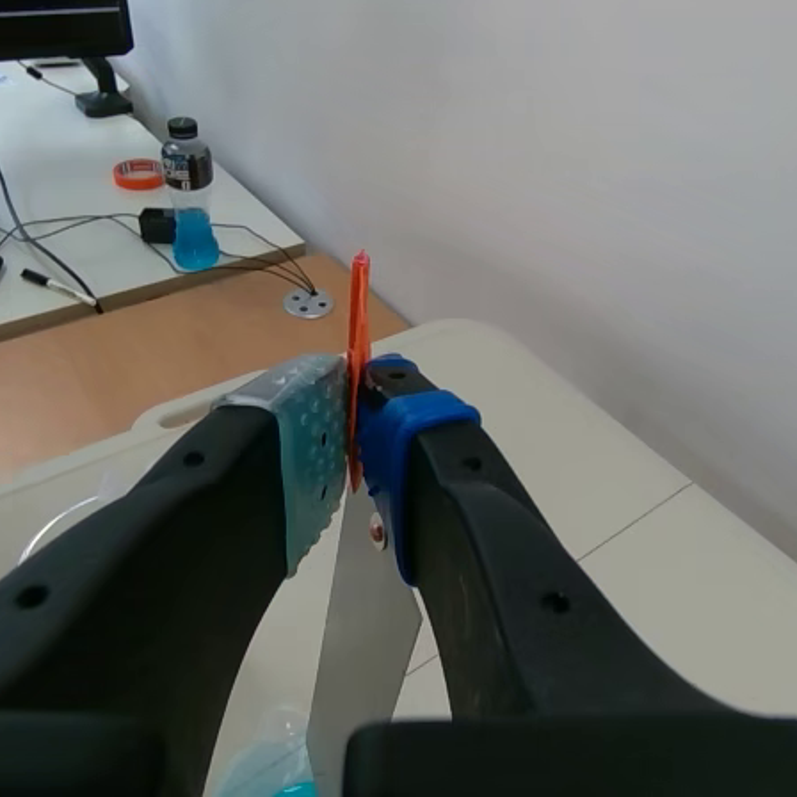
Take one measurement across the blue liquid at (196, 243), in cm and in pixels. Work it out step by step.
Real size ≈ 9.2 cm
Edge pixels: (196, 209), (196, 269)
Size in the image = 269 - 209 = 60 px
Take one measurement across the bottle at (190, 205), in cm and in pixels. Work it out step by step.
Real size ≈ 22.8 cm
Edge pixels: (183, 117), (196, 270)
Size in the image = √((196 - 183)² + (270 - 117)²) = 154 px
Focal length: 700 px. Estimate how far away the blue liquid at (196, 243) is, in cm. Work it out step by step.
Distance = focal length · real size / size in the image = 700 · 9.2 / 60 = 107.3 cm
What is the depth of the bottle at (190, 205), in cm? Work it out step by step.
Distance = focal length · real size / size in the image = 700 · 22.8 / 154 = 103.6 cm
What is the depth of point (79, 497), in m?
0.474
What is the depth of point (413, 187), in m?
0.918
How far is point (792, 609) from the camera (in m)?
0.460
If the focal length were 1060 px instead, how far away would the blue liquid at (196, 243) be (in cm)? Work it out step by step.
Distance = focal length · real size / size in the image = 1060 · 9.2 / 60 = 162.5 cm
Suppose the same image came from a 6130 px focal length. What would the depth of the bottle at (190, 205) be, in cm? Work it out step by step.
Distance = focal length · real size / size in the image = 6130 · 22.8 / 154 = 907.6 cm
